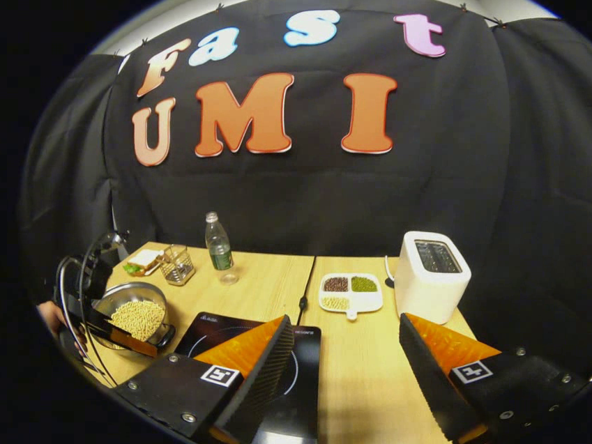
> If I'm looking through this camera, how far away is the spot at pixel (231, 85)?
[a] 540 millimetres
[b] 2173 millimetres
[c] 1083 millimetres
[a] 540 millimetres
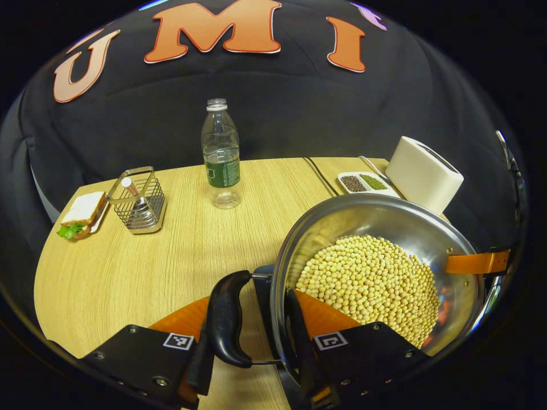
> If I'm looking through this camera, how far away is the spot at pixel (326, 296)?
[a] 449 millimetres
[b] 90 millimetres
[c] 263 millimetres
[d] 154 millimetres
[d] 154 millimetres
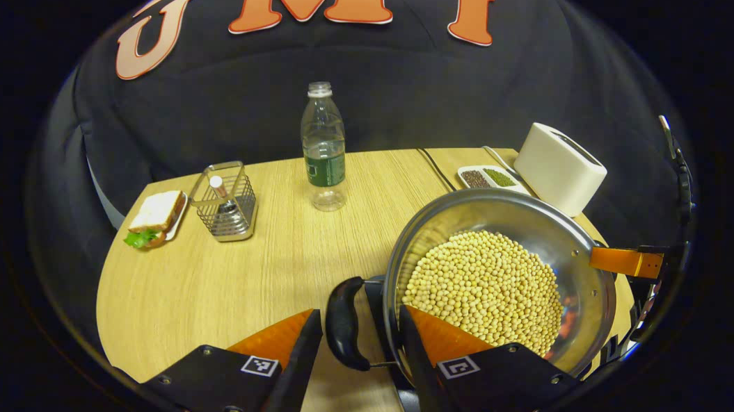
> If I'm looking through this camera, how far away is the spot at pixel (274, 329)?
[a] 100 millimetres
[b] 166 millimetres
[a] 100 millimetres
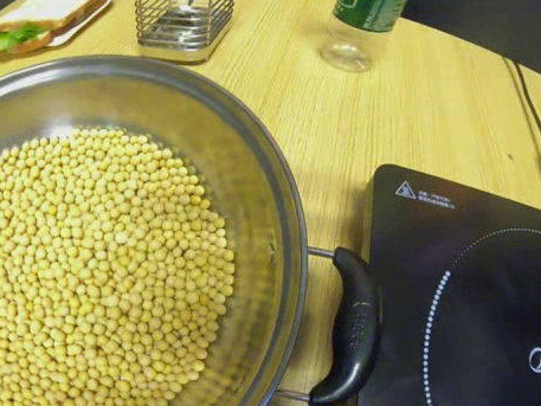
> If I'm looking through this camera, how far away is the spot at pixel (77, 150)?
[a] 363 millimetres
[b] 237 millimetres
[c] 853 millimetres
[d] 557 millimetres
[b] 237 millimetres
